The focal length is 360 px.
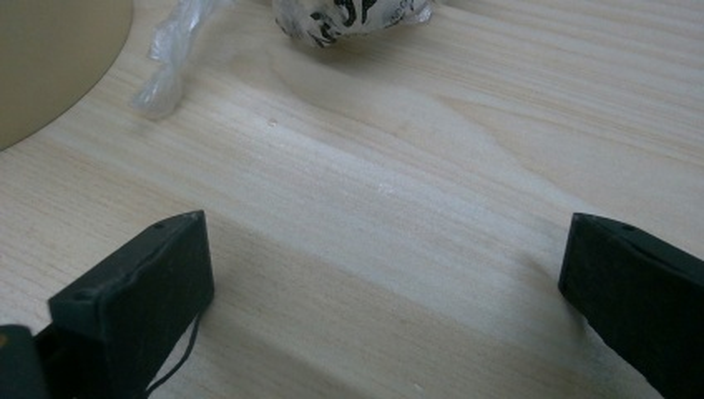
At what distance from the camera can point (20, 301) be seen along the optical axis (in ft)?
0.311

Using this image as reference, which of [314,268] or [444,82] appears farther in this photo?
[444,82]

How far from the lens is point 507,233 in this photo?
0.103 metres

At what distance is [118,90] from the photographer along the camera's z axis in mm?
129

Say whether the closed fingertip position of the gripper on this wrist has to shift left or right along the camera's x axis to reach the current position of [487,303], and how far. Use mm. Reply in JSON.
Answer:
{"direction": "right", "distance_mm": 27}

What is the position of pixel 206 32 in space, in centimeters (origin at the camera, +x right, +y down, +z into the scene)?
(-5.8, -6.6, 14.3)

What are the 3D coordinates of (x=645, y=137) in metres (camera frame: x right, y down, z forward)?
(0.097, -0.021, 0.119)

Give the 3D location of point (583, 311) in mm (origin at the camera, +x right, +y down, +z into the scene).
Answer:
(51, 25, 79)

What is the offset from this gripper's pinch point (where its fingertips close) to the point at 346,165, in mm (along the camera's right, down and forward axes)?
(-10, -17, 1)

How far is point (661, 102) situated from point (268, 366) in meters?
0.154

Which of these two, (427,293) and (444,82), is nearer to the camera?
(427,293)

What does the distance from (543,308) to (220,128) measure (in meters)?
0.111

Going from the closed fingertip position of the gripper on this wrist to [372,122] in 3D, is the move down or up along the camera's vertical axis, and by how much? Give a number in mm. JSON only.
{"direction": "up", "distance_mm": 32}

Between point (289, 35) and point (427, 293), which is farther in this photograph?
point (289, 35)

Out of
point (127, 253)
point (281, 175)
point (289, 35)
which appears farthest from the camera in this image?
point (289, 35)

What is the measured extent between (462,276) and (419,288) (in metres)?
0.012

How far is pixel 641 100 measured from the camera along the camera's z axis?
0.126 metres

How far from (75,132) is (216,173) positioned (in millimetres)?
53

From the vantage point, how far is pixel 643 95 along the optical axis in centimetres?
12.7

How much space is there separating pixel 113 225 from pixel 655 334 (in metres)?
0.130

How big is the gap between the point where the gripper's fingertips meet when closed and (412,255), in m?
0.017

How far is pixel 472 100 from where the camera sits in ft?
0.413

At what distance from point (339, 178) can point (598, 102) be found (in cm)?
9.5

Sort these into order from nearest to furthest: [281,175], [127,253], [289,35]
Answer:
1. [127,253]
2. [281,175]
3. [289,35]

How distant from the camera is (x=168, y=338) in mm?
66

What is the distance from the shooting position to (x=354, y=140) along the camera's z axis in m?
0.118

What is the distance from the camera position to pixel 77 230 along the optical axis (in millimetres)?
104
